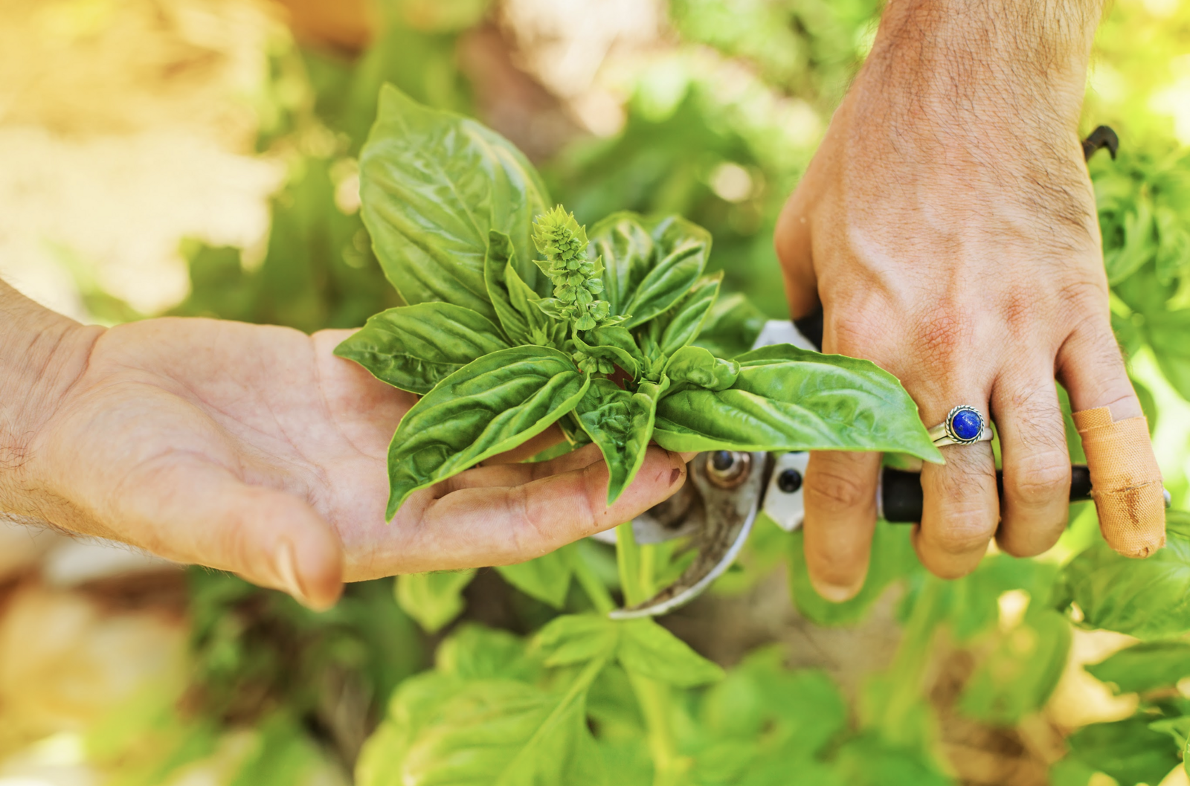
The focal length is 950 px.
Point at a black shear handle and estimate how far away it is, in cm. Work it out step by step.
Location: (909, 492)
Edges: (880, 497), (1090, 480)
Span in the image = sqrt((1090 - 880)^2 + (497 - 480)^2) = 211 px
Real span: about 6.6 cm
Distance = focal length * real span / span in the image = 950 * 6.6 / 211 = 29.7 cm
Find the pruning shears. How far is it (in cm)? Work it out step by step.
Location: (753, 494)
Edges: (607, 540), (1082, 465)
Span in the image = sqrt((1082 - 607)^2 + (540 - 465)^2) = 481 px
Real span: about 15.5 cm
Distance = focal length * real span / span in the image = 950 * 15.5 / 481 = 30.6 cm
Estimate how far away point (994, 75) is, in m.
0.29
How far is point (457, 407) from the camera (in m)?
0.23
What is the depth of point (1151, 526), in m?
0.27
